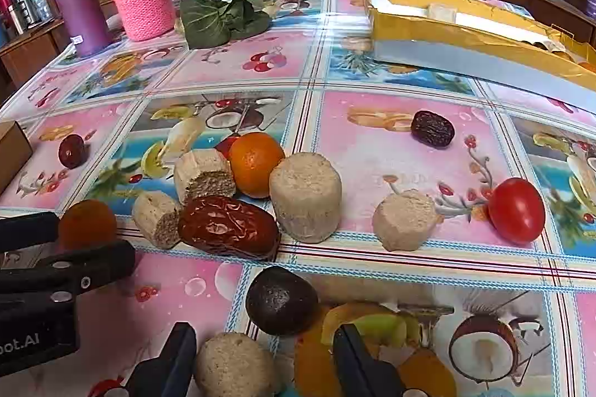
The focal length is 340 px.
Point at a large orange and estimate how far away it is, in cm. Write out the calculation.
Location: (256, 153)
Edge pixels: (241, 191), (265, 133)
Apparent size = sqrt((265 - 241)**2 + (191 - 133)**2) = 63 px
Real size ~ 3.1 cm
Distance = focal length * real size / apparent size = 340 * 3.1 / 63 = 16.7 cm
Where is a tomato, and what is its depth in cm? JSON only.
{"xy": [515, 203], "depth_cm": 12.4}
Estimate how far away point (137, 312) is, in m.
0.15
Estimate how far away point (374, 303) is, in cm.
13.3
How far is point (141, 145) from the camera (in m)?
0.23
